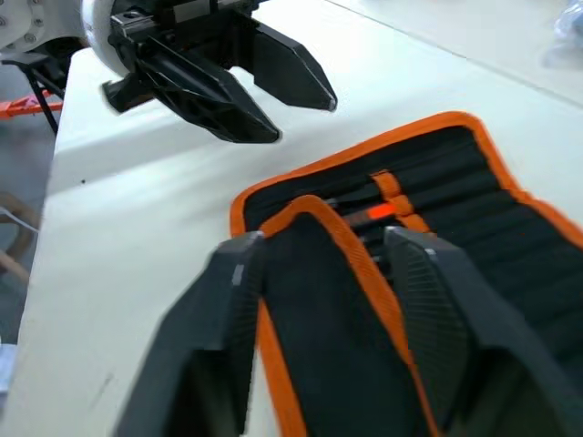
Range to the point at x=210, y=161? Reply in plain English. Relative to the camera, the point at x=210, y=161 sits at a depth of 28.3 cm.
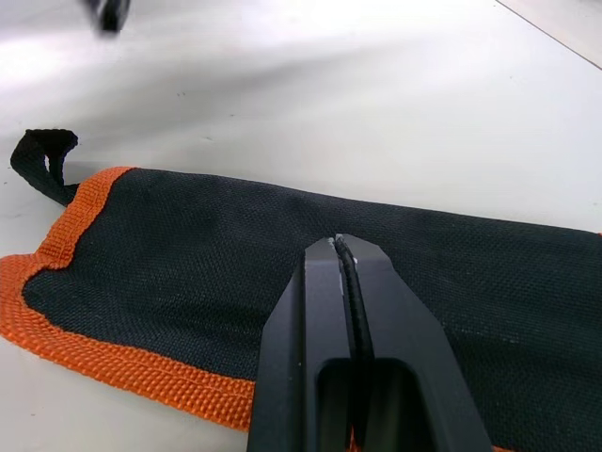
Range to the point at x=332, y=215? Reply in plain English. Relative to the camera, the point at x=332, y=215 sits at a depth of 12.6 cm.
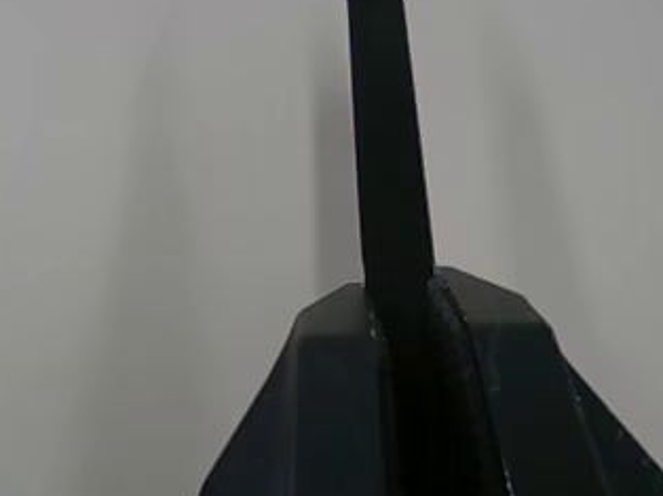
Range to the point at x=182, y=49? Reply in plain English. Relative to the camera, the point at x=182, y=49 sits at a depth of 18.7 cm.
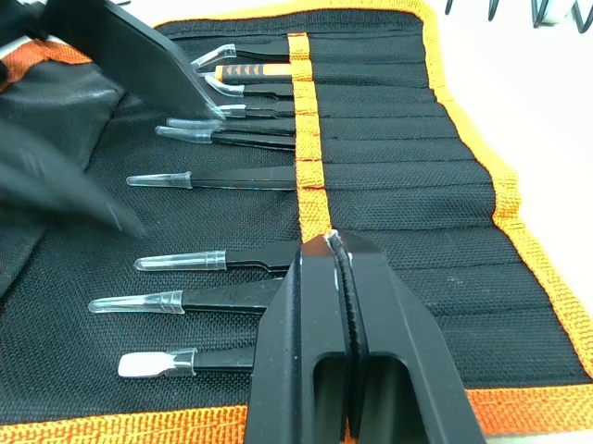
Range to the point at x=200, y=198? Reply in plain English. Relative to the camera, the point at x=200, y=198 sits at a depth of 13.8 cm.
